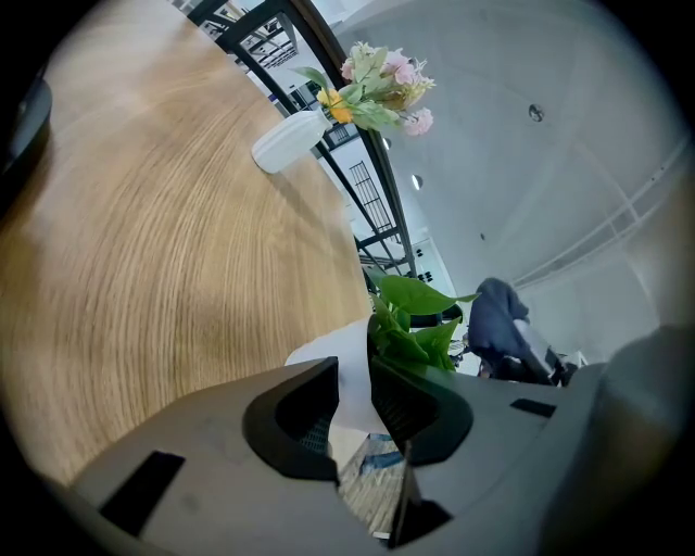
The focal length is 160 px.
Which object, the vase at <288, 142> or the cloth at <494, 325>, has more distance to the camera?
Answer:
the vase
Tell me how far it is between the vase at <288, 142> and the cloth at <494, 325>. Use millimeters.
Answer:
342 millimetres
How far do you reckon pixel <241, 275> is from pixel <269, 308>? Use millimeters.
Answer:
45 millimetres
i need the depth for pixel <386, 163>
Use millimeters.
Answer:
679 millimetres
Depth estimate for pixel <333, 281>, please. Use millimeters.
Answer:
330 millimetres
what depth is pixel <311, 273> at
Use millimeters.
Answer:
261 millimetres
